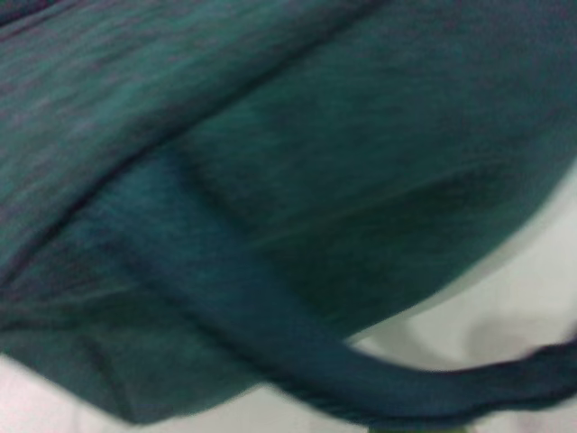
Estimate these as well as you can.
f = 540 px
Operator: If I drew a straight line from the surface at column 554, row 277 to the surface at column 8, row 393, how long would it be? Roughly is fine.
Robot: Best guess: 28 centimeters.
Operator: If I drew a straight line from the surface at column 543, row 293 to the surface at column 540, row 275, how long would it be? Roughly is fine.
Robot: Best guess: 1 centimeter.
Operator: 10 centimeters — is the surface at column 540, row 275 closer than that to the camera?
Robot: no
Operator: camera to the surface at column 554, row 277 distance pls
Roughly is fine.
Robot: Around 28 centimeters.
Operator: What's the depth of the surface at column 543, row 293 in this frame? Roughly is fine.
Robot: Its depth is about 28 centimeters.
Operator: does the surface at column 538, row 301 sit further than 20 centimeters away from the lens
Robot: yes
